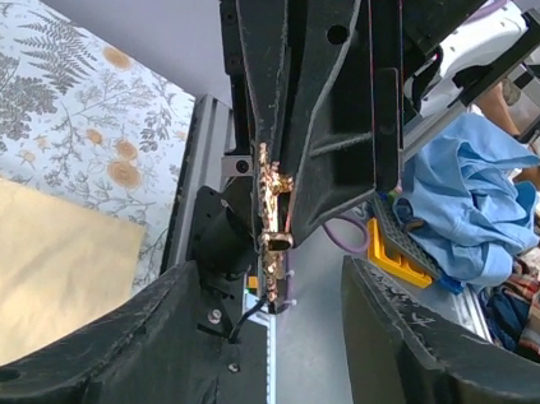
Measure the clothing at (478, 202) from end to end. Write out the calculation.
Real size: about 23.6 cm
Edges: (424, 148), (525, 249)
Size in the image = sqrt((525 - 424)^2 + (249 - 148)^2) = 143 px
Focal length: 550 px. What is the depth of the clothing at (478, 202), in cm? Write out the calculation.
Distance from the camera = focal length * real size / size in the image = 550 * 23.6 / 143 = 90.8 cm
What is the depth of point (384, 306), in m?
0.103
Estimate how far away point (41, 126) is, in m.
0.571
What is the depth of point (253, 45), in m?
0.196
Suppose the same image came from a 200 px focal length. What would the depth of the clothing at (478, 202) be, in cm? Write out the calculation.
Distance from the camera = focal length * real size / size in the image = 200 * 23.6 / 143 = 33.0 cm
